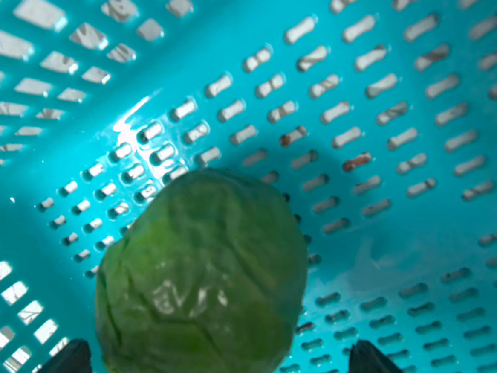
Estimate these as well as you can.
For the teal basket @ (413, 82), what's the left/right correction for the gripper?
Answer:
6.2 cm right, roughly.
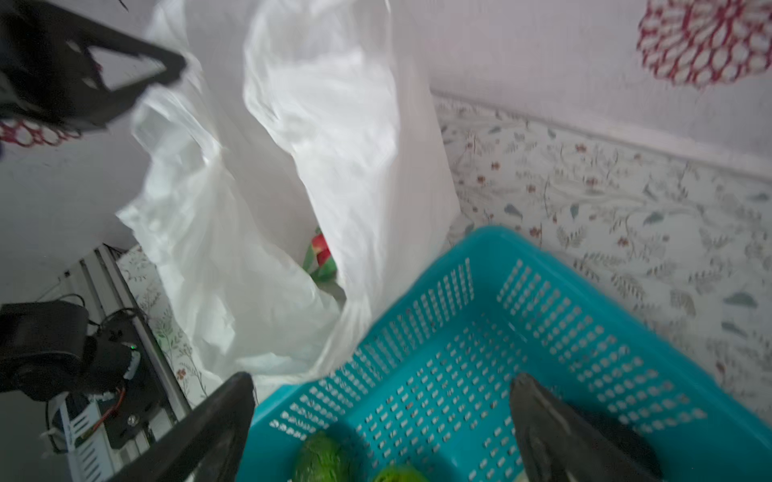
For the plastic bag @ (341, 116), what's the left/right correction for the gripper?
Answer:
2.0 cm left, roughly.
